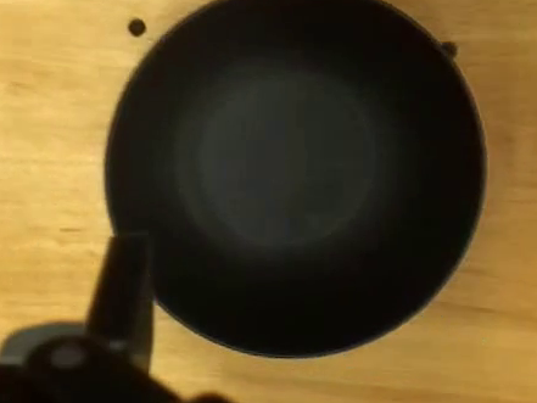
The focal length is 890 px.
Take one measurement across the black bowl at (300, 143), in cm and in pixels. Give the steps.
True size ≈ 17.2 cm
Edges: (200, 10), (395, 326)
Size in the image = √((395 − 200)² + (326 − 10)²) = 371 px
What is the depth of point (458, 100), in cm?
40.1
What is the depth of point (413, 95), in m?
0.429
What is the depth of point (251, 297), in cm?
45.1
